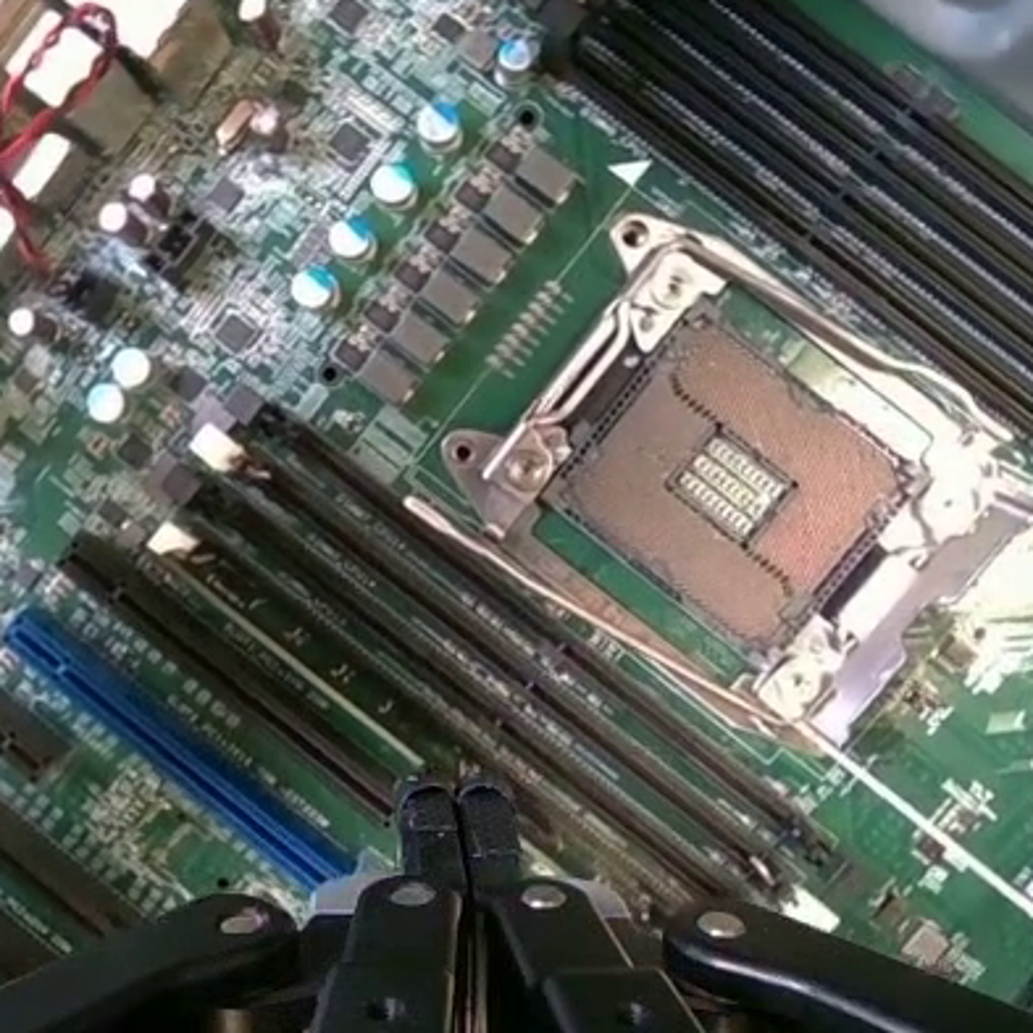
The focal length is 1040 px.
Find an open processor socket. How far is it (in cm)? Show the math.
Pixel: (737, 474)
Edge pixels: (564, 366), (928, 606)
Span in the image = √((928 − 564)² + (606 − 366)²) = 436 px
Physical span ≈ 8.4 cm
Distance from the camera = focal length × physical span ÷ span in the image = 1040 × 8.4 ÷ 436 = 20.0 cm
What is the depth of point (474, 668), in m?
0.217
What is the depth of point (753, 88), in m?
0.204
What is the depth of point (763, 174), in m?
0.206
